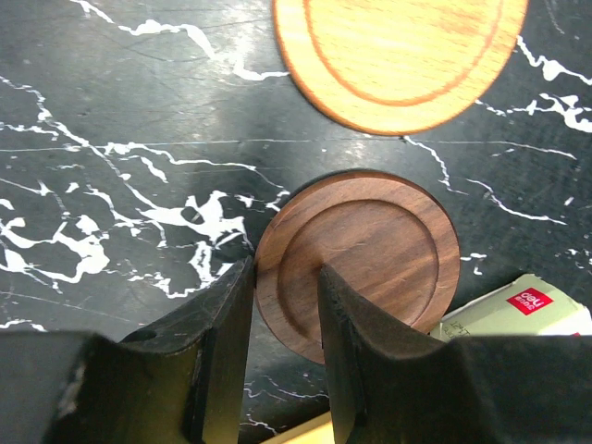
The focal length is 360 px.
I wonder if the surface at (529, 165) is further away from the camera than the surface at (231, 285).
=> yes
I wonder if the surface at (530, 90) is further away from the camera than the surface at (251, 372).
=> no
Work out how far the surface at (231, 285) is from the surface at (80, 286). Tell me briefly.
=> Roughly 8.0cm.
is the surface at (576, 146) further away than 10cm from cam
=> yes
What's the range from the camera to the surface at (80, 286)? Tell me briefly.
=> That's 15.0cm.
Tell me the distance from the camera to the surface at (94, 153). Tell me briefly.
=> Estimated at 13.5cm.
